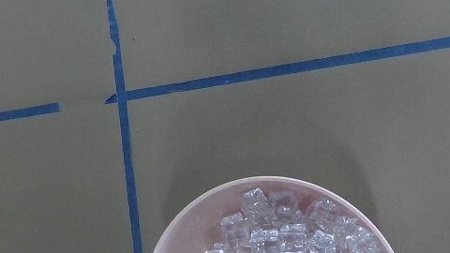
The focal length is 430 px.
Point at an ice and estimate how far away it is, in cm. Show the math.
Pixel: (292, 234)
Opposite edges: (280, 243), (306, 243)
Span in pixels = 306 − 280 = 26 px
Actual span ≈ 2.2 cm
Distance = focal length × actual span ÷ span in pixels = 430 × 2.2 ÷ 26 = 36.4 cm
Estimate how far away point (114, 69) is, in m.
0.46
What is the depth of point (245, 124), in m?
0.43
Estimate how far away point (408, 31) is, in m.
0.41
